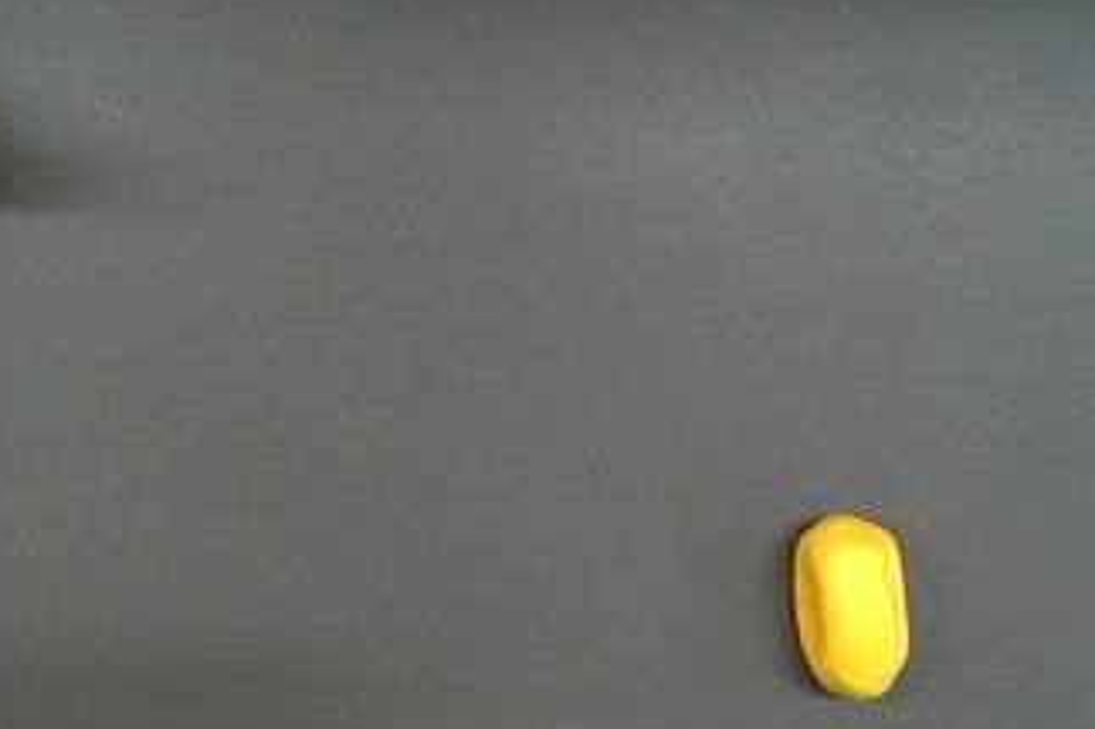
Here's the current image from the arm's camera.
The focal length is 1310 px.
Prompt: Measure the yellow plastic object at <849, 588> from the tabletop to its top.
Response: Roughly 5 cm.

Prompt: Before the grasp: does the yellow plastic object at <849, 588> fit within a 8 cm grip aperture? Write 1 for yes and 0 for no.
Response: 1

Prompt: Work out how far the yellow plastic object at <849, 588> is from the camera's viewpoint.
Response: Roughly 56 cm.

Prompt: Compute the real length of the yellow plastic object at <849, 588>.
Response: Roughly 8 cm.

